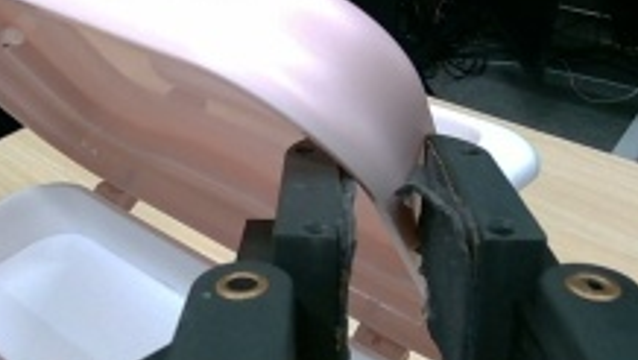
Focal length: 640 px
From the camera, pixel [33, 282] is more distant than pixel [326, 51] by seven inches.
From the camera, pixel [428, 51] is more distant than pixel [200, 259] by sixty-seven inches.
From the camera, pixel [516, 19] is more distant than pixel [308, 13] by sixty-five inches.
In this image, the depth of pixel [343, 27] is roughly four inches.
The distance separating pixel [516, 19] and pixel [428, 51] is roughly twelve inches.
